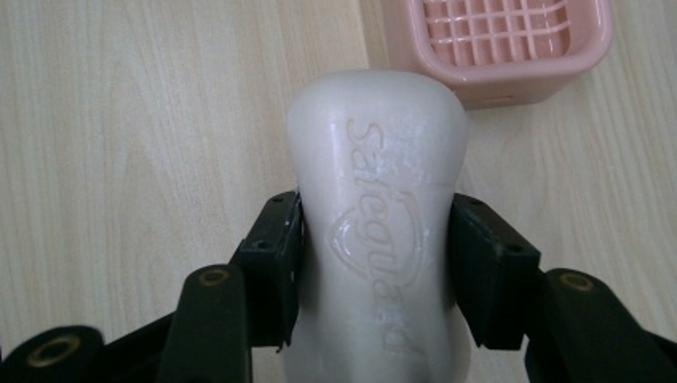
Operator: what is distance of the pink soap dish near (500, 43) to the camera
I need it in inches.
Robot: I'd say 5.9 inches.
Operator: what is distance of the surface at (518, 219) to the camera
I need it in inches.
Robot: I'd say 6.5 inches.
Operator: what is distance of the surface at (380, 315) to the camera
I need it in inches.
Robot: I'd say 2.6 inches.
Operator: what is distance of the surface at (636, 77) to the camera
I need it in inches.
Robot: I'd say 6.9 inches.
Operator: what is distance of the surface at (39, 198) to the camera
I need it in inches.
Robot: I'd say 6.2 inches.
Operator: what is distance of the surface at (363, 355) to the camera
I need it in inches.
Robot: I'd say 2.6 inches.
